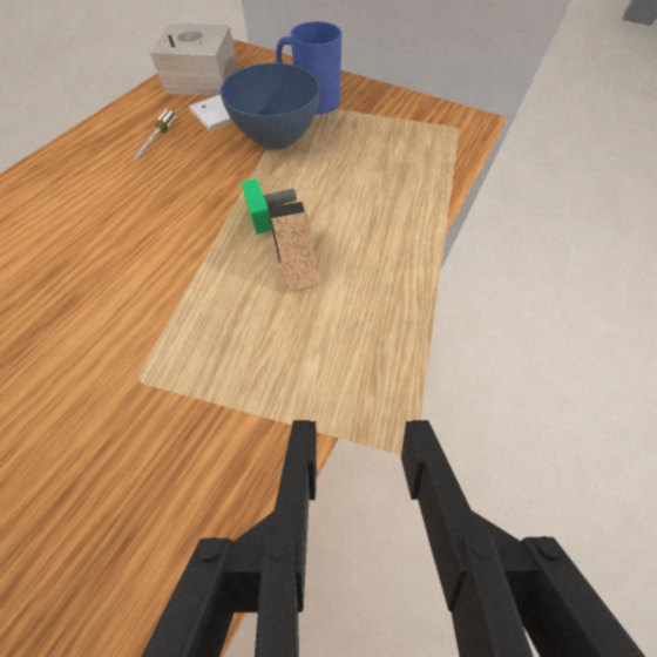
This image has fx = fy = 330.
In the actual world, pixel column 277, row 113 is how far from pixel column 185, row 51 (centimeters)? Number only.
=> 18.8
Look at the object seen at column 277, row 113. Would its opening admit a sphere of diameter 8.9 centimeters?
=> Yes.
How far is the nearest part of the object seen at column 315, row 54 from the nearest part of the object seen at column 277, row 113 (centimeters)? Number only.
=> 1.0
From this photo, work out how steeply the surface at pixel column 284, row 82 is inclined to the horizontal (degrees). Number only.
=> 71
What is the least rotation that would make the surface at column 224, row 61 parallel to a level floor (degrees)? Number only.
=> 90
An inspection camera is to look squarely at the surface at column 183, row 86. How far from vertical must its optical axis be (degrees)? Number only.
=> 90
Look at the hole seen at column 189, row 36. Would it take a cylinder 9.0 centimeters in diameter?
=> No.
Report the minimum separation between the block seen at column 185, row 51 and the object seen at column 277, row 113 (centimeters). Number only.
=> 8.8
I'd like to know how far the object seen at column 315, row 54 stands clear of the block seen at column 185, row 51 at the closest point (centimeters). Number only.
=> 10.0
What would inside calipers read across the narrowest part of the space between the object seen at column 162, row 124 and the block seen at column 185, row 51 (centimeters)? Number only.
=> 7.8
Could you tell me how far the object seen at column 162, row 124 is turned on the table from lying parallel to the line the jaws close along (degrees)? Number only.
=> 76
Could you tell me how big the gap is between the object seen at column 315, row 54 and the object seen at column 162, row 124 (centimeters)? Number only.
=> 19.6
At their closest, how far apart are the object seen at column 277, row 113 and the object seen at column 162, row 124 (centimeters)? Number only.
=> 11.8
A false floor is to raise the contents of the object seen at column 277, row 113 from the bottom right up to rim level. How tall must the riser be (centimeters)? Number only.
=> 6.7
